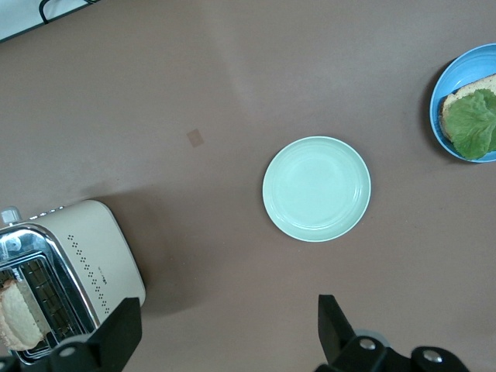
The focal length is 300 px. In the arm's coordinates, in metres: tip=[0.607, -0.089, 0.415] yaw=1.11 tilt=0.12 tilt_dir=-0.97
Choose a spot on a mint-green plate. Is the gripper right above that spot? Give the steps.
Mint-green plate: pixel (318, 177)
Where the gripper would land: (258, 178)
Gap right in the image ≈ 0.113 m
Gap up in the image ≈ 0.001 m
Image right, in the arm's axes = (cos(yaw), sin(yaw)) = (cos(1.11), sin(1.11)) = (0.445, 0.896)
Image up, in the arm's axes = (-sin(yaw), cos(yaw)) = (-0.896, 0.445)
Move = gap right × image right + gap up × image up = 0.113 × (0.445, 0.896) + 0.001 × (-0.896, 0.445) = (0.049, 0.102) m
Target = tip + move = (0.607, -0.089) + (0.049, 0.102) = (0.656, 0.013) m
Distance to move = √(0.049² + 0.102²) = 0.113 m
Lined up (within 0.02 m)? 0.113 ≥ 0.02, so no
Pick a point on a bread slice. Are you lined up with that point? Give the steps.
Bread slice: pixel (21, 331)
Where the gripper would land: (258, 178)
Gap right in the image ≈ -0.330 m
Gap up in the image ≈ -0.178 m
Image right, in the arm's axes = (cos(yaw), sin(yaw)) = (cos(1.11), sin(1.11)) = (0.445, 0.896)
Image up, in the arm's axes = (-sin(yaw), cos(yaw)) = (-0.896, 0.445)
Move = gap right × image right + gap up × image up = -0.330 × (0.445, 0.896) + (-0.178) × (-0.896, 0.445) = (0.013, -0.375) m
Target = tip + move = (0.607, -0.089) + (0.013, -0.375) = (0.620, -0.464) m
Distance to move = √(0.013² + (-0.375)²) = 0.375 m
Lined up (within 0.02 m)? 0.375 ≥ 0.02, so no
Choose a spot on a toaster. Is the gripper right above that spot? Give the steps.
Toaster: pixel (70, 256)
Where the gripper would land: (258, 178)
Gap right in the image ≈ -0.277 m
Gap up in the image ≈ -0.086 m
Image right, in the arm's axes = (cos(yaw), sin(yaw)) = (cos(1.11), sin(1.11)) = (0.445, 0.896)
Image up, in the arm's axes = (-sin(yaw), cos(yaw)) = (-0.896, 0.445)
Move = gap right × image right + gap up × image up = -0.277 × (0.445, 0.896) + (-0.086) × (-0.896, 0.445) = (-0.046, -0.286) m
Target = tip + move = (0.607, -0.089) + (-0.046, -0.286) = (0.561, -0.375) m
Distance to move = √((-0.046)² + (-0.286)²) = 0.290 m
Lined up (within 0.02 m)? 0.290 ≥ 0.02, so no
